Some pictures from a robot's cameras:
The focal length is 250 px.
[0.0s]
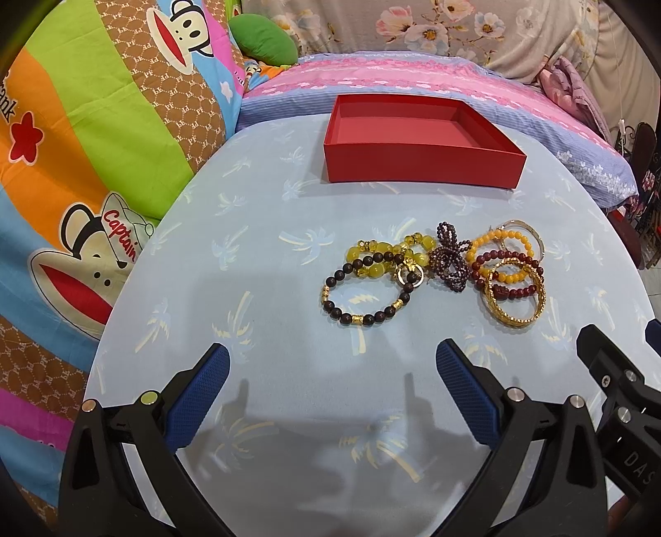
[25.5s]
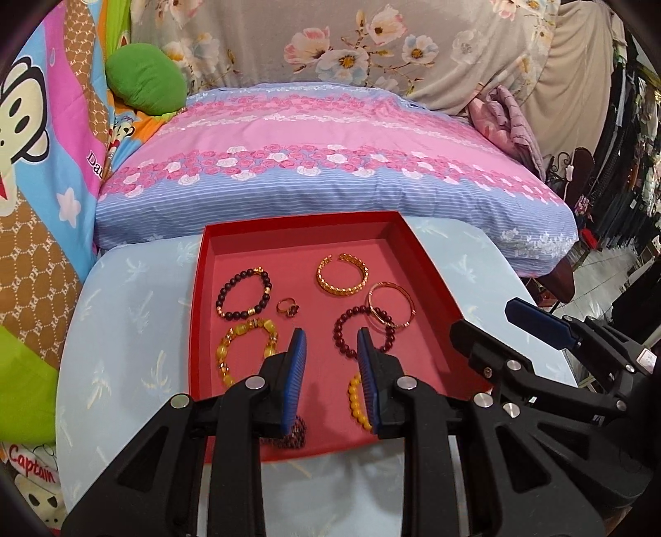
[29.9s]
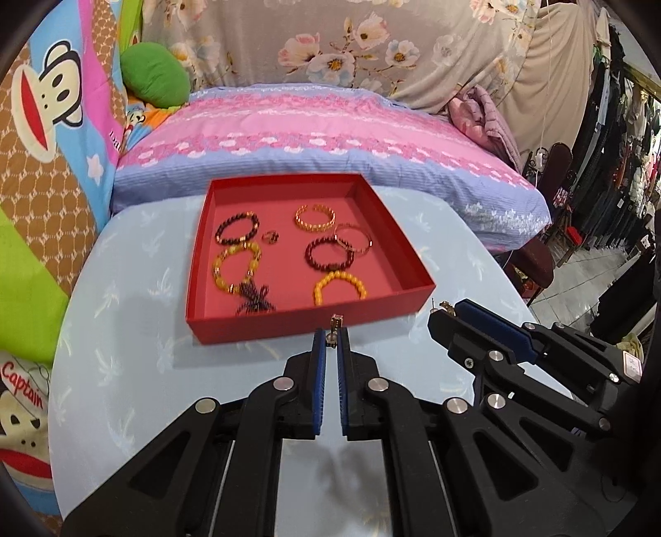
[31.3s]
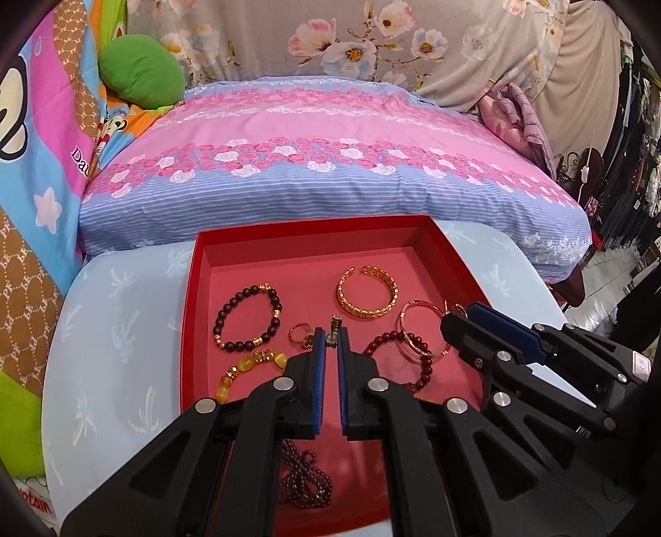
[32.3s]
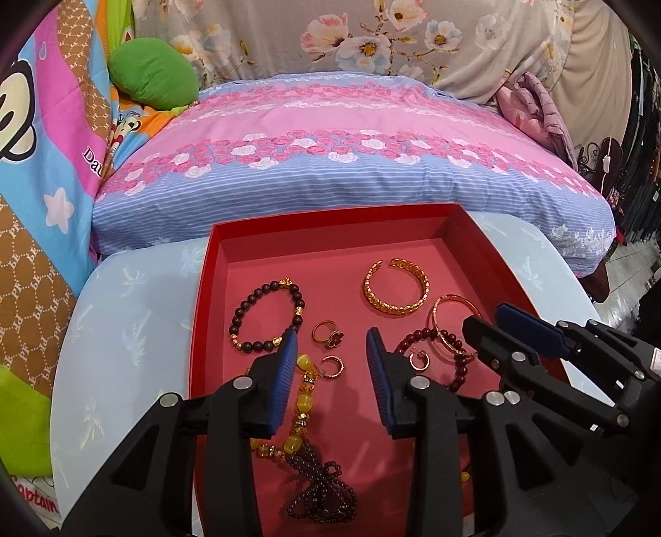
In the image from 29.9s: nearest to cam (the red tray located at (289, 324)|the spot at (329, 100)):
the red tray located at (289, 324)
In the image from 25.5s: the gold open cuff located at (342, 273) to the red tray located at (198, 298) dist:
0.163 meters
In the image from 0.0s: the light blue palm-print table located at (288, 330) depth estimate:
0.176 meters
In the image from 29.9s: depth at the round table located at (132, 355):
0.192 meters
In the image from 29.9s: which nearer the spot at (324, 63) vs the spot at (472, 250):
the spot at (472, 250)
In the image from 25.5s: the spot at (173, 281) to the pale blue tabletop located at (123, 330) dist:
0.089 meters
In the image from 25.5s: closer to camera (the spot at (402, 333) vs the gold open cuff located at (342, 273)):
the spot at (402, 333)
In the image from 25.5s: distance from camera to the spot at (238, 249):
0.297 meters
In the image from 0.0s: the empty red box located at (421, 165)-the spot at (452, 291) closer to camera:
the spot at (452, 291)
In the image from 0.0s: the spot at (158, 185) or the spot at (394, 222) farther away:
the spot at (158, 185)
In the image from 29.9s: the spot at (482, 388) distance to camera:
0.079 meters
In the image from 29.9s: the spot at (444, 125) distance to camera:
0.985 meters
